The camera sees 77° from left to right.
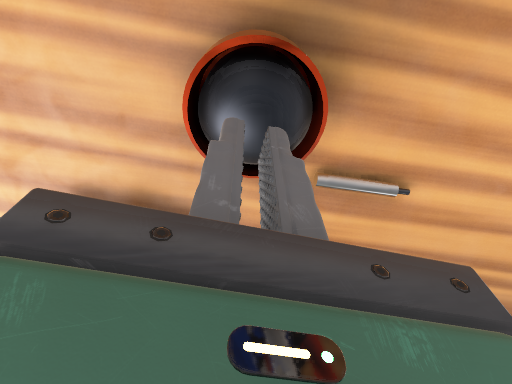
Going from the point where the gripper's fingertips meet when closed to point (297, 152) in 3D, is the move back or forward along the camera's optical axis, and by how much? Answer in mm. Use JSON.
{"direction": "forward", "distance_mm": 63}

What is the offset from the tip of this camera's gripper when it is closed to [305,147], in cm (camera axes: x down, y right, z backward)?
(-0.5, 3.9, -5.7)

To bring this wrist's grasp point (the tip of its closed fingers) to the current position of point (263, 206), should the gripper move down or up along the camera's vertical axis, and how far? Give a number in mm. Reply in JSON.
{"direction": "down", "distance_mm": 34}

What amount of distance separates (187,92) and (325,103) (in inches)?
3.62

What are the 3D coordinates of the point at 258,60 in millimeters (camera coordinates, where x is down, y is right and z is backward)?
(-82, 2, -201)

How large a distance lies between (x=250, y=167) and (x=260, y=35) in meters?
0.096

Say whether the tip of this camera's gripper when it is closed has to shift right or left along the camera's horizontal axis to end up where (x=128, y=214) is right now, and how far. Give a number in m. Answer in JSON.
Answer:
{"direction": "left", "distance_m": 0.026}

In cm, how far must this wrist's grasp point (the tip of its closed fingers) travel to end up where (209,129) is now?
4.8

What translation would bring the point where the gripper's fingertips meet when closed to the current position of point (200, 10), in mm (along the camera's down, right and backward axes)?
(-107, -39, -56)

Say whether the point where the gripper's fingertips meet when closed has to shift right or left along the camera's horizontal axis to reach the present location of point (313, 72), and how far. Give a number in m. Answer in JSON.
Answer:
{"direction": "right", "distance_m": 0.039}

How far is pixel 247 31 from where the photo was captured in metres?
0.216

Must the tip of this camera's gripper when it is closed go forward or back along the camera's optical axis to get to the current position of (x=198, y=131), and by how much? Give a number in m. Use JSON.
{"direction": "forward", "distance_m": 0.059}

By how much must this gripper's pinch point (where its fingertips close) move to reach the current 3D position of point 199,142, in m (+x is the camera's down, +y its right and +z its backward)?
(-0.008, -0.039, -0.051)

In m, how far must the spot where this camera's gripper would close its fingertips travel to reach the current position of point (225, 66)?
0.058

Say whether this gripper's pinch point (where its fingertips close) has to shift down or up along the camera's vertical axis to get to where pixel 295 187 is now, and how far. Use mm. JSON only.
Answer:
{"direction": "down", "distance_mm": 27}

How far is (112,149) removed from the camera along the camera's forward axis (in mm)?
297

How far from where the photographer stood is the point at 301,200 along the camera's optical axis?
0.379ft

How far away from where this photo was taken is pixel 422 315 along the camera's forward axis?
67mm

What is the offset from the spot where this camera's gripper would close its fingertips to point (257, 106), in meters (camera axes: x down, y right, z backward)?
(-0.025, 0.003, -0.018)

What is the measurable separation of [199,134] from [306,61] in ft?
0.303
